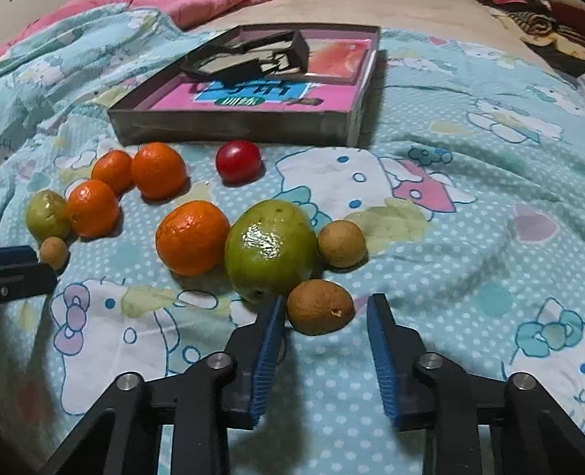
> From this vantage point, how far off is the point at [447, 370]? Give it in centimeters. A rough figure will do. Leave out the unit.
7
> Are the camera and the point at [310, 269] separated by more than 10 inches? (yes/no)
no
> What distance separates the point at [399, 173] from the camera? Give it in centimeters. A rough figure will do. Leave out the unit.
17
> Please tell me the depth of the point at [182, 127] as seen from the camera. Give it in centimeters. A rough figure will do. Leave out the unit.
22
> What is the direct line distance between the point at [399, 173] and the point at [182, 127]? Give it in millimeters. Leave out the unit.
165
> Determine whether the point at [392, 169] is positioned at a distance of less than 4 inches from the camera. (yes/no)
no
